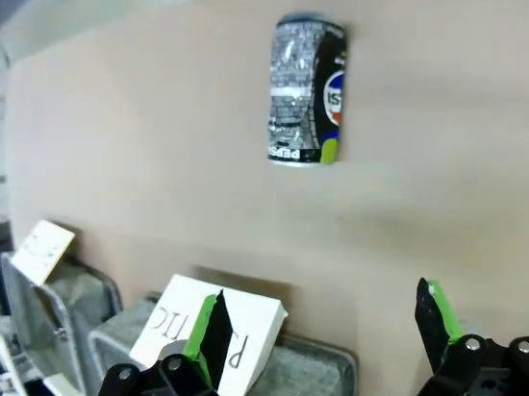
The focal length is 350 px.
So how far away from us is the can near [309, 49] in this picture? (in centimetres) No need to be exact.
22 cm
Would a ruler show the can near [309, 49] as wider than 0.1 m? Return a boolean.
False
